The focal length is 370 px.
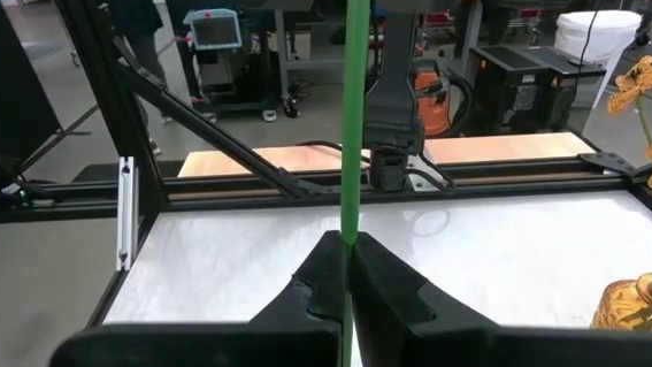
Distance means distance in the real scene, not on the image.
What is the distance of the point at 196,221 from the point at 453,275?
0.361 meters

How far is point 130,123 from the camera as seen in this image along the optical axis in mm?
474

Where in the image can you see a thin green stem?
(351, 111)

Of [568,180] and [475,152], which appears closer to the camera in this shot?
[568,180]

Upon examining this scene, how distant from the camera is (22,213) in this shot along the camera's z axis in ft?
1.810

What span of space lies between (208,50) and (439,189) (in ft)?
7.463

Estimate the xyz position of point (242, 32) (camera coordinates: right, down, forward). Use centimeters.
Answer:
(-53.8, -96.2, 234.9)

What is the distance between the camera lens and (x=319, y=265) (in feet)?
0.264

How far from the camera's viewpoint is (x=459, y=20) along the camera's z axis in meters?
2.967

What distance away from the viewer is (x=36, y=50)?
3728 millimetres

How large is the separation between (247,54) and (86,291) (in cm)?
197.8

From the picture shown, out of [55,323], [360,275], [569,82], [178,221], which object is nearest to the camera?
[360,275]

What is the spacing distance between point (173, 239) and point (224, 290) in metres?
0.128

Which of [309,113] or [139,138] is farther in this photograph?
[309,113]

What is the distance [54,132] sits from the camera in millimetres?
2616

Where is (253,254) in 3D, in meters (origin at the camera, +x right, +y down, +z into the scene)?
(-0.095, 0.093, 0.486)

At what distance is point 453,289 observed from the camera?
0.431 meters

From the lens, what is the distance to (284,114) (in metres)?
2.727
